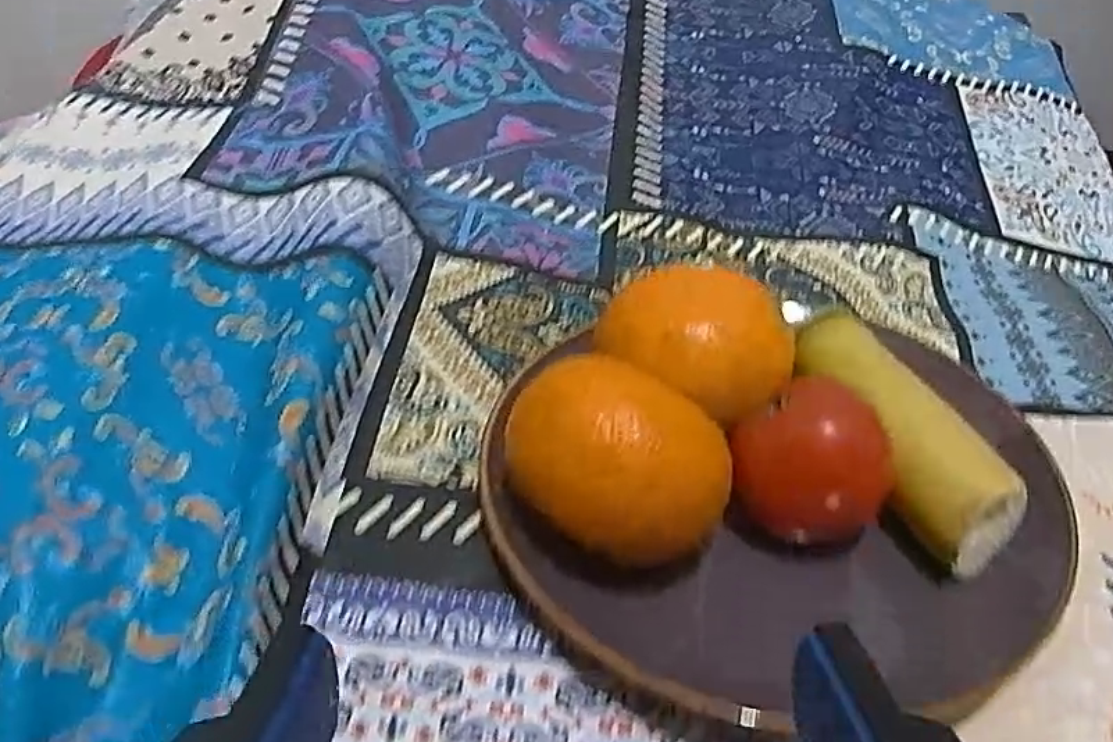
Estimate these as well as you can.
the large orange seen at [609, 455] compared to the patterned bedspread seen at [146, 380], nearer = The large orange.
the large orange seen at [609, 455] real width = 0.063 m.
